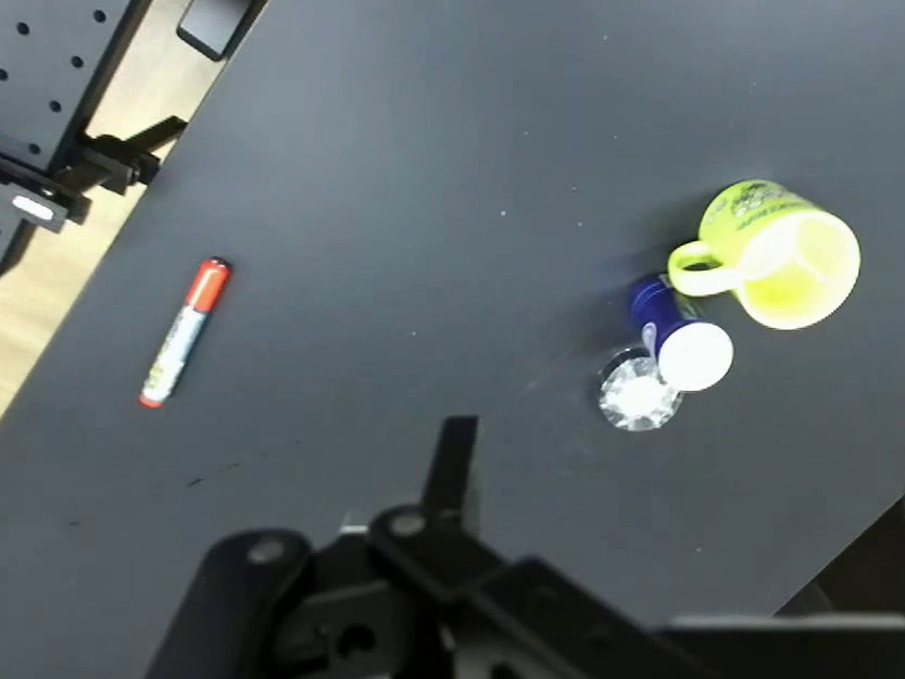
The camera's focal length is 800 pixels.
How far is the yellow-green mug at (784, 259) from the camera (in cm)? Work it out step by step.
Actual size ≈ 12.0 cm
Endpoints: (700, 226), (853, 287)
Size in the image = √((853 - 700)² + (287 - 226)²) = 165 px
Distance from the camera = focal length × actual size / size in the image = 800 × 12.0 / 165 = 58.2 cm
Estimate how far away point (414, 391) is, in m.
0.662
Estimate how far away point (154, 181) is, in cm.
56.0
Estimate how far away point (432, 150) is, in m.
0.578
